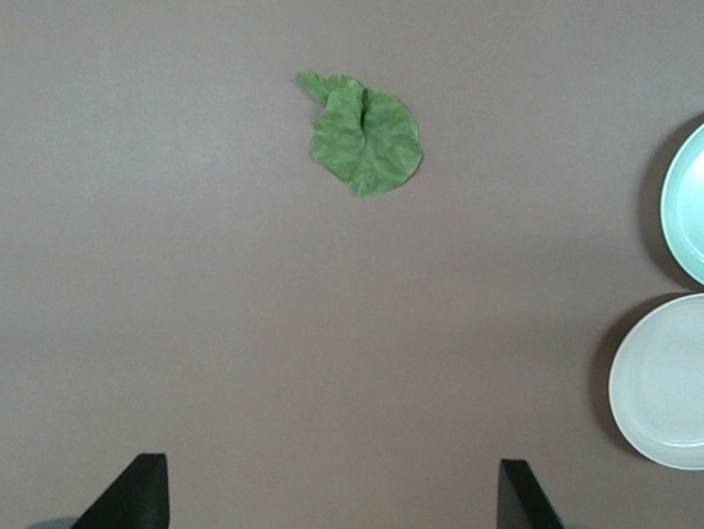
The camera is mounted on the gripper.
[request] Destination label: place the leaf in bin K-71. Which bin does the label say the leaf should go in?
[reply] Bin K-71
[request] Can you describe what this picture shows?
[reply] A view down onto a plain brownish-grey surface shows a crinkled green leaf, a mint-green dish and a white dish partly in view at the right, and two dark gripper fingers at the bottom.
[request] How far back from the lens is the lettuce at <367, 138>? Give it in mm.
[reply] 583 mm.
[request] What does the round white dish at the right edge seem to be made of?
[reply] Plastic or ceramic
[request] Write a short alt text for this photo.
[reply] A green leaf lies on a plain brownish-grey surface, with two round dishes at the right edge.
